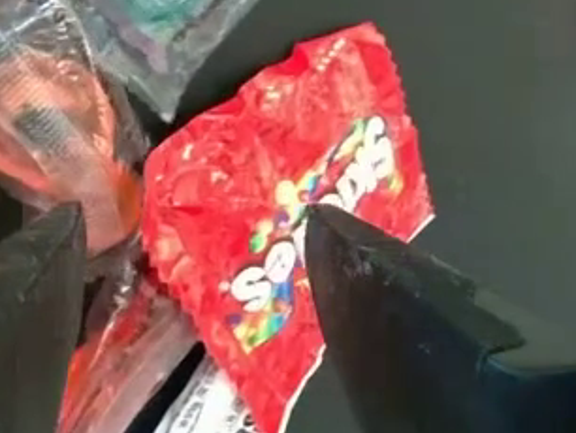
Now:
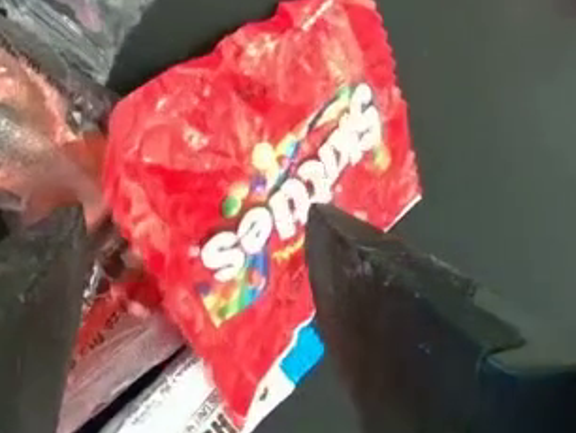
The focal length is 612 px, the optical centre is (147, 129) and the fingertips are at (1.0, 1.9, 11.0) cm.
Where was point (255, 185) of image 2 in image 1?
[278, 221]
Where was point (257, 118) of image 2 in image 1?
[279, 157]
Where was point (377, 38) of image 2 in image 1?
[387, 72]
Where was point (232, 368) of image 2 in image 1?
[262, 389]
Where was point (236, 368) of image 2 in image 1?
[266, 389]
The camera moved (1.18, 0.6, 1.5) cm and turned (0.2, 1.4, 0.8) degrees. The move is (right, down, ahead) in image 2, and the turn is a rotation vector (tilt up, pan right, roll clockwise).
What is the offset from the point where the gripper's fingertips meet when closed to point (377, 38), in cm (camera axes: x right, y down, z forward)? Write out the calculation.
In image 1: (387, 72)
Lens distortion: small
Corrected for the turn = (387, 72) rotated by (-0.2, -1.4, -0.8) degrees = (369, 71)
Disparity in y = 71 - 38 = 33 px
Pixels from centre = 71 - 129 = -58 px
Depth = (focal length * move down - pixels from centre * move ahead) / disparity = (612 * 0.6 - (-58) * 1.5) / 33 = (367.2 - (-87)) / 33 = 454.2 / 33 = 13.8 cm
Right of the camera = (x - centre x) * depth / focal length = (377 - 147) * 13.8 / 612 = 5.2 cm
Down from the camera = (y - centre y) * depth / focal length = (38 - 129) * 13.8 / 612 = -2.1 cm
From the fingertips = (right, down, depth) - fingertips = (5.2, -2.1, 13.8) - (1.0, 1.9, 11.0) = (4.2, -4.0, 2.8) cm
Between the fingers? no
